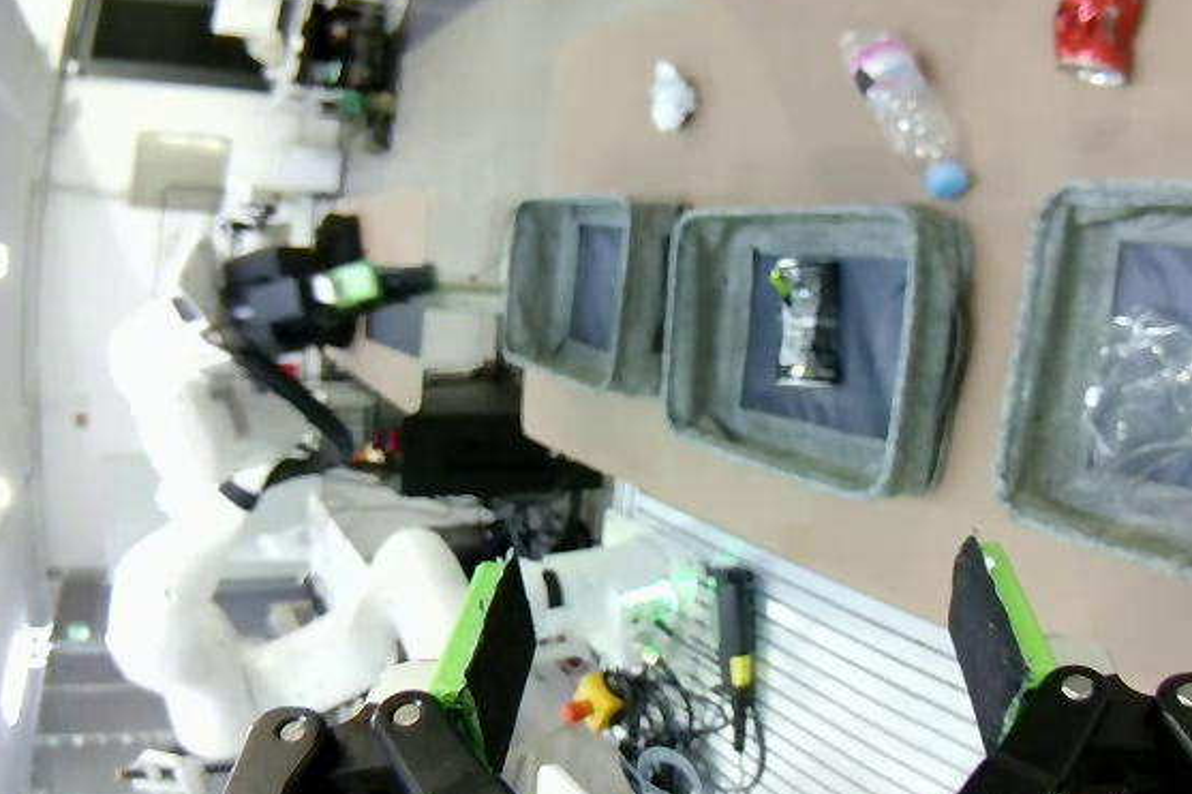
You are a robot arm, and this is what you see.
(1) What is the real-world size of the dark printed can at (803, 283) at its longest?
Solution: I'd say 11.0 cm.
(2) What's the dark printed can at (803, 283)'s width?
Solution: Maybe 5.1 cm.
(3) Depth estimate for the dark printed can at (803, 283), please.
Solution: Somewhere near 67.7 cm.
